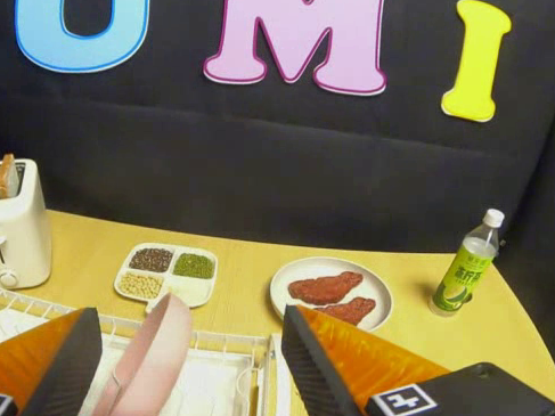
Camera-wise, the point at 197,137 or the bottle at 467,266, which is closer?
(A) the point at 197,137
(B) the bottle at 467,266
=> (B) the bottle at 467,266
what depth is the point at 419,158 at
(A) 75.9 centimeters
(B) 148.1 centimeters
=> (A) 75.9 centimeters
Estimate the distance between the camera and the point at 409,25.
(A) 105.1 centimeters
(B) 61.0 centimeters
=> (B) 61.0 centimeters
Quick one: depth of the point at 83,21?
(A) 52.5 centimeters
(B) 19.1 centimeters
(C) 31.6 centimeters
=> (A) 52.5 centimeters
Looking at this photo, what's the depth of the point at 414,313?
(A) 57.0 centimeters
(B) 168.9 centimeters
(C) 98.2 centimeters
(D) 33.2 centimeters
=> (A) 57.0 centimeters
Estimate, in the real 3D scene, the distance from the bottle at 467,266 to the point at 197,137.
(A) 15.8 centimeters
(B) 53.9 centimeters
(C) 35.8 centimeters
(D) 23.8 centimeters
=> (B) 53.9 centimeters
